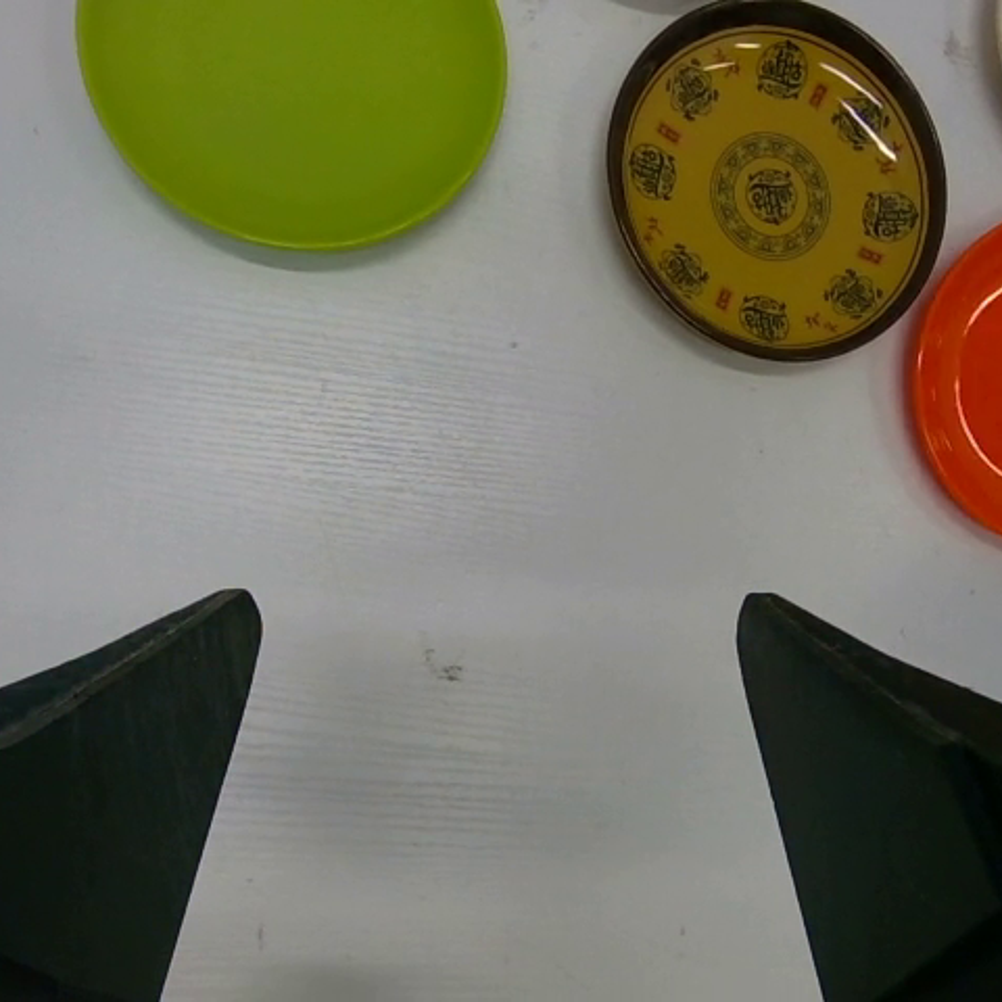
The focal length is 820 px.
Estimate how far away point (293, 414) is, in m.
0.31
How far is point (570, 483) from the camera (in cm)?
32.5
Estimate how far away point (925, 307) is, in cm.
35.8
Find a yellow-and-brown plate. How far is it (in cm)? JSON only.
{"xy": [775, 161], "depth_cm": 34.3}
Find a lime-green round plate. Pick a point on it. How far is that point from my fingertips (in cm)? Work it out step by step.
Where the fingertips would meet: at (498, 607), depth ≈ 14.9 cm
Lime-green round plate: at (297, 124), depth ≈ 30.5 cm
Forward = object depth - fingertip depth = 30.5 - 14.9 = 15.6 cm
Right of the fingertips ≈ -8.2 cm
Down from the fingertips ≈ -16.4 cm
Distance = √(forward² + right² + down²) = √(15.6² + (-8.2)² + (-16.4)²) = 24.1 cm
